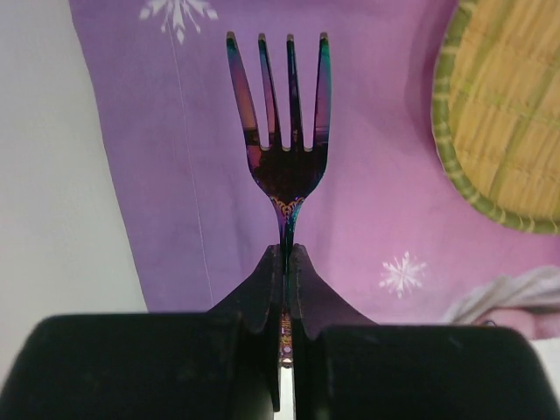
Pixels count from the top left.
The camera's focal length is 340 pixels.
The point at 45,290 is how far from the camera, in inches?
9.3 inches.
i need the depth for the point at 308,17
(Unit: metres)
0.169 metres.
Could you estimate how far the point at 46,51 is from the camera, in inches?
6.9 inches.
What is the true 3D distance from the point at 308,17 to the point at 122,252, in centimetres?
18.1 centimetres.
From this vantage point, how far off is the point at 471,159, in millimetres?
190 millimetres.
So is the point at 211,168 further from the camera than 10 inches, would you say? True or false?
False.
